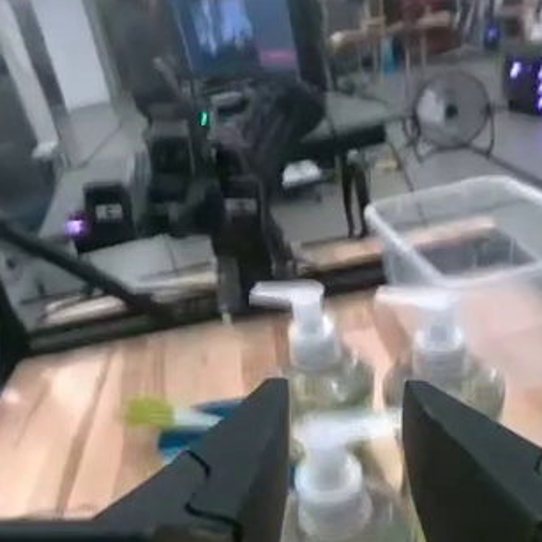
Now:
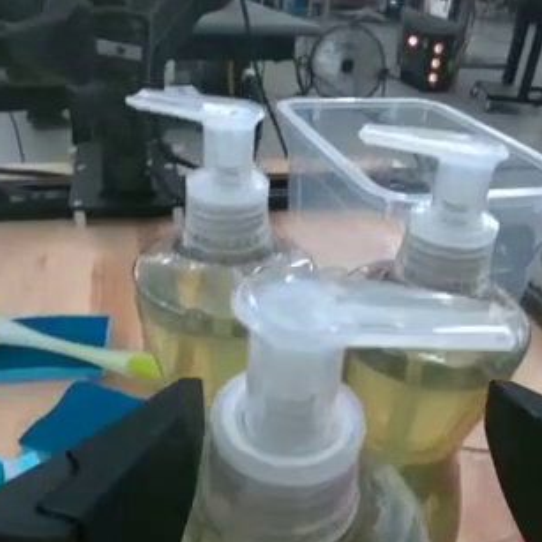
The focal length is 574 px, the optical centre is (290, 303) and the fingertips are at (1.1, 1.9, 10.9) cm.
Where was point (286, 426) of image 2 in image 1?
[327, 478]
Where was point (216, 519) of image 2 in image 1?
[305, 526]
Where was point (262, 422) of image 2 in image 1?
[317, 477]
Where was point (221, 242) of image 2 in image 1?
[313, 362]
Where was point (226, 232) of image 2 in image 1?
[315, 357]
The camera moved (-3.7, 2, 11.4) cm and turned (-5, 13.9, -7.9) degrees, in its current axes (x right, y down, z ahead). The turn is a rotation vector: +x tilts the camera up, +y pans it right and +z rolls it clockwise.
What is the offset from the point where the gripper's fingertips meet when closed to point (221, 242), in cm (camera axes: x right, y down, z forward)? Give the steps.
In image 1: (313, 362)
Lens distortion: small
With the camera's turn undone = (313, 362) rotated by (5, -13.9, 7.9) degrees = (168, 305)
Shift in y = 305 - 242 = 63 px
Pixels from centre = 305 - 303 = 2 px
Depth = (focal length · move down - pixels from centre · move ahead) / shift = (574 · 2 - 2 · 11.4) / 63 = (1148 - 22.8) / 63 = 1125.2 / 63 = 17.9 cm
Right of the camera = (x - centre x) · depth / focal length = (221 - 290) · 17.9 / 574 = -2.2 cm
Down from the camera = (y - centre y) · depth / focal length = (242 - 303) · 17.9 / 574 = -1.9 cm
Offset = (right, down, depth) - fingertips = (-2.2, -1.9, 17.9) - (1.1, 1.9, 10.9) = (-3.3, -3.8, 7.0) cm
Is that point where the fingertips would close? no
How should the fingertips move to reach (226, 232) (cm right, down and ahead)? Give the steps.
In image 1: (315, 357)
Lens distortion: small
With the camera's turn undone = (315, 357) rotated by (5, -13.9, 7.9) degrees = (170, 300)
Shift in y = 300 - 232 = 68 px
Pixels from centre = 300 - 303 = -3 px
Depth = (focal length · move down - pixels from centre · move ahead) / shift = (574 · 2 - (-3) · 11.4) / 68 = (1148 - (-34.2)) / 68 = 1182.2 / 68 = 17.4 cm
Right of the camera = (x - centre x) · depth / focal length = (226 - 290) · 17.4 / 574 = -1.9 cm
Down from the camera = (y - centre y) · depth / focal length = (232 - 303) · 17.4 / 574 = -2.2 cm
Offset = (right, down, depth) - fingertips = (-1.9, -2.2, 17.4) - (1.1, 1.9, 10.9) = (-3.0, -4.1, 6.5) cm
Is that point where the fingertips would close? no
